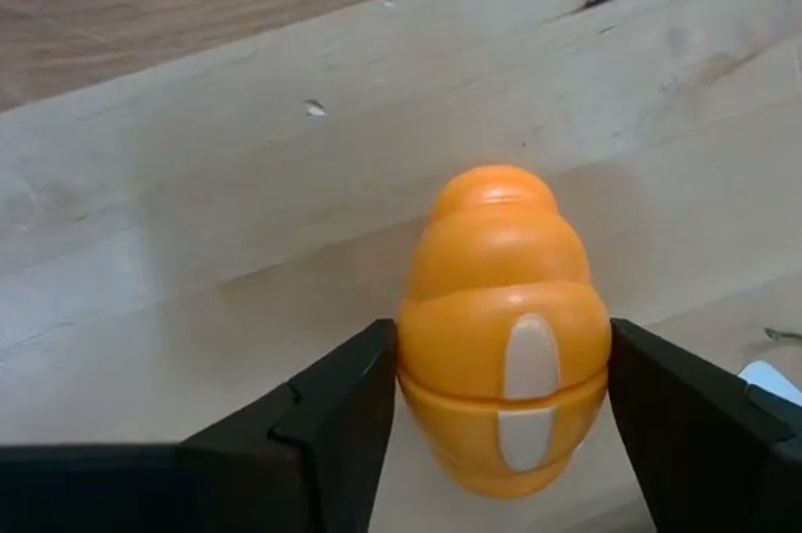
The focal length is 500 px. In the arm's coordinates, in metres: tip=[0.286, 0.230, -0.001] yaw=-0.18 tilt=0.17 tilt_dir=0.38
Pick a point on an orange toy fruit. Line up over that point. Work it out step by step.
Orange toy fruit: pixel (503, 316)
Going straight down, the gripper lands at: (510, 346)
Offset right in the image ≈ -0.006 m
Offset up in the image ≈ 0.014 m
Image right, in the arm's axes = (cos(yaw), sin(yaw)) = (cos(-0.18), sin(-0.18)) = (0.984, -0.179)
Image up, in the arm's axes = (-sin(yaw), cos(yaw)) = (0.179, 0.984)
Move = offset right × image right + offset up × image up = -0.006 × (0.984, -0.179) + 0.014 × (0.179, 0.984) = (-0.003, 0.015) m
Goal = tip + move = (0.286, 0.230) + (-0.003, 0.015) = (0.283, 0.245) m
Distance to move = √((-0.003)² + 0.015²) = 0.015 m
Lined up to begin with (within 0.02 m)? 0.015 < 0.02, so yes
